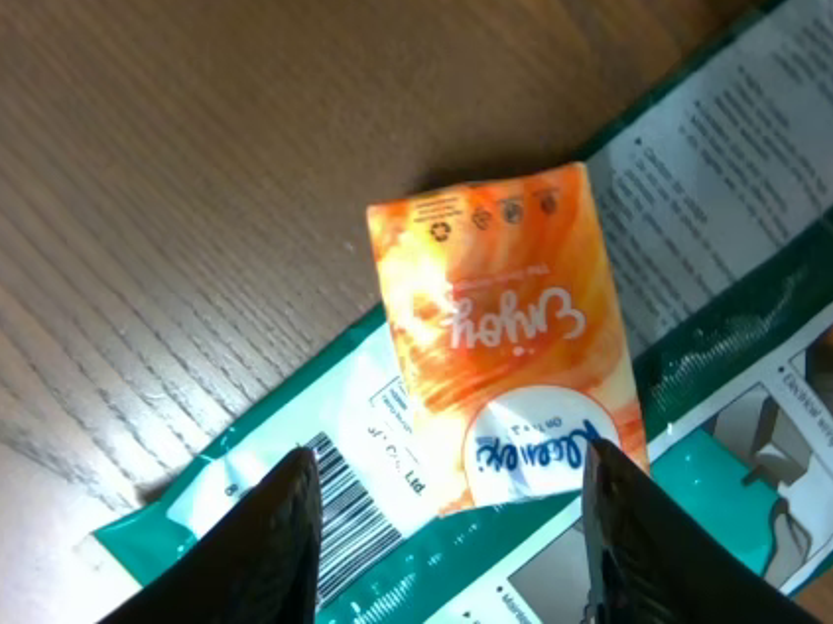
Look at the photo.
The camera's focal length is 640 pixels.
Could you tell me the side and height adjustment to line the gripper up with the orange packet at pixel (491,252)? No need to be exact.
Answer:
right 12 mm, then up 13 mm
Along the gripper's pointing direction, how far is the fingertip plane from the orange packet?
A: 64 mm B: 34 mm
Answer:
A: 64 mm
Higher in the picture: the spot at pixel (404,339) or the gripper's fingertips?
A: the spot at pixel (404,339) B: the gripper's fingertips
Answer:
A: the spot at pixel (404,339)
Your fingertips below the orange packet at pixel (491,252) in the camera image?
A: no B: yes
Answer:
B: yes
